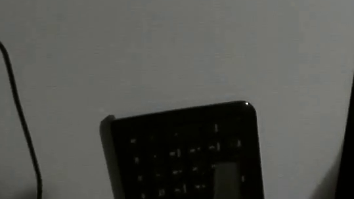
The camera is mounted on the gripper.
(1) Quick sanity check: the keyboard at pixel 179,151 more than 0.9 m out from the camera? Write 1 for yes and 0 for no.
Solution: 0
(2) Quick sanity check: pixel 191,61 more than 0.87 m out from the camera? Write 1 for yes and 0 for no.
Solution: 0
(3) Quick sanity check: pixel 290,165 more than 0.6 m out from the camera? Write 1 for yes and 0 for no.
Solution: 0
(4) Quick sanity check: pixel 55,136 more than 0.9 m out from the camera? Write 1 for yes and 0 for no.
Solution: 0
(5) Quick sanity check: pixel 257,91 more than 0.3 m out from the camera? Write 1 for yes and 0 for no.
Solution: 1
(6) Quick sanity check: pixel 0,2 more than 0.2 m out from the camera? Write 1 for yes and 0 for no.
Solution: 1
